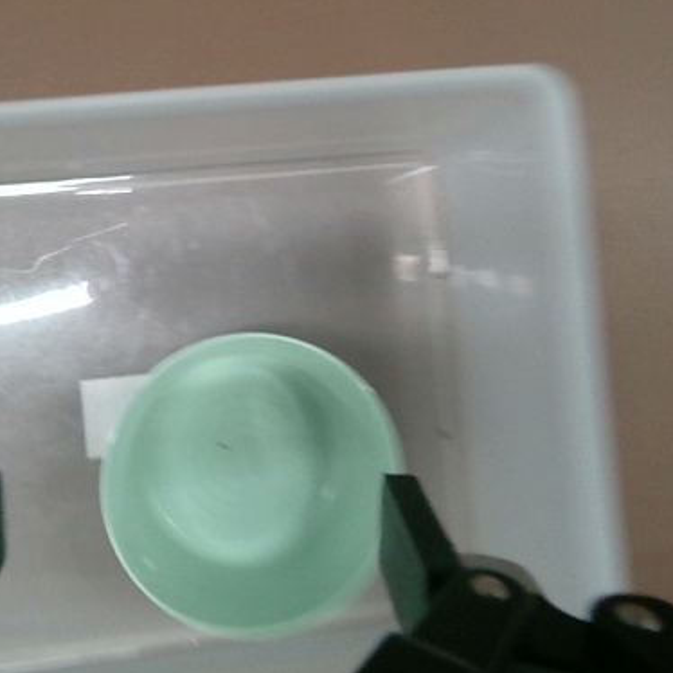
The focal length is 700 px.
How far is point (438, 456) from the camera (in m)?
0.334
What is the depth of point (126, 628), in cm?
32.0
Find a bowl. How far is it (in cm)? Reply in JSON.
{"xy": [252, 452], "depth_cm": 32.7}
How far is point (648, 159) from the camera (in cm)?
34.8
